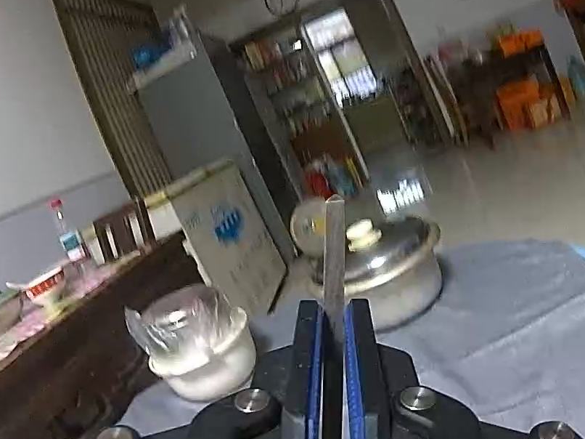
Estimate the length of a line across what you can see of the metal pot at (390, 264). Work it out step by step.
True size ≈ 16.0 cm
Opposite edges: (390, 220), (396, 326)
Apparent size = √((396 − 390)² + (326 − 220)²) = 106 px
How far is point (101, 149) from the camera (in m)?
2.50
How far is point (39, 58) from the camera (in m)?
2.13
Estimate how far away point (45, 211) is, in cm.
186.0
